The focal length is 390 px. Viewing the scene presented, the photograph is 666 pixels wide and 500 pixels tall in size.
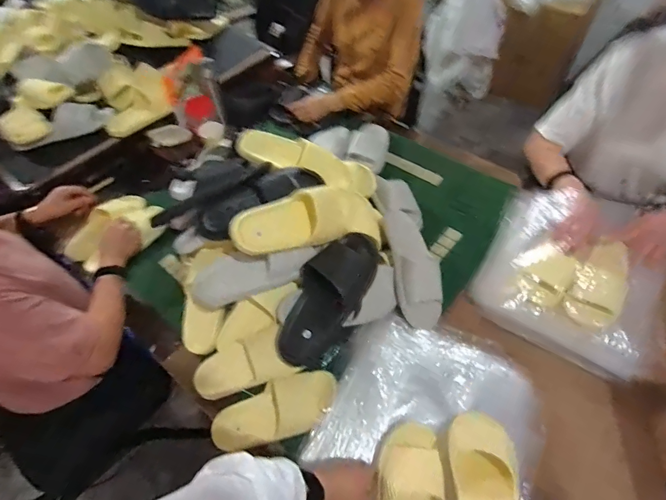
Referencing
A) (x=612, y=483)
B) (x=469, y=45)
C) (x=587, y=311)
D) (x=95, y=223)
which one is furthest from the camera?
(x=469, y=45)

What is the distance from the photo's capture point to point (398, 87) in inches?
47.42

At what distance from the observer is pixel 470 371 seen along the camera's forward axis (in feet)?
2.455

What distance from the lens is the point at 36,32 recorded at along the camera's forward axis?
4.068ft

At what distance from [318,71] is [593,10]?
51.21 inches

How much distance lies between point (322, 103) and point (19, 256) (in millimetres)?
871

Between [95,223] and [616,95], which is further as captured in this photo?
[95,223]

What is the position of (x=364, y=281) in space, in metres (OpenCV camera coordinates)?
(0.058, 0.058, 0.712)

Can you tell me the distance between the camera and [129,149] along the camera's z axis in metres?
1.138

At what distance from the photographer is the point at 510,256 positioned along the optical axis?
0.852 metres

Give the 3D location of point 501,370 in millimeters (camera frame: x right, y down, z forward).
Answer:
(319, 228, 741)

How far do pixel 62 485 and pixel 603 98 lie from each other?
1.504 m

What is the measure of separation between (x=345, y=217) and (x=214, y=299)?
294 millimetres

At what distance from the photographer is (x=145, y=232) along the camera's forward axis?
982 mm

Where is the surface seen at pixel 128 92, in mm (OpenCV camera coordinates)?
(-594, -456, 1137)

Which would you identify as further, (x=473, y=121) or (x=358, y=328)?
(x=473, y=121)

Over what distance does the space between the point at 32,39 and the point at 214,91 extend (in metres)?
0.623

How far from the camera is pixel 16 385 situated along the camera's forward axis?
2.424 ft

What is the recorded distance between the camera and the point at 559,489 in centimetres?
70.1

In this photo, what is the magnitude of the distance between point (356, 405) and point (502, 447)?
24.5 cm

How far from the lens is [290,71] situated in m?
1.473

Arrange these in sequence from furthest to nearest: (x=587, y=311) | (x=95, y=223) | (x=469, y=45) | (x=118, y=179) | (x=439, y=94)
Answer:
(x=439, y=94), (x=469, y=45), (x=118, y=179), (x=95, y=223), (x=587, y=311)

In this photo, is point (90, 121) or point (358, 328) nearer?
point (358, 328)
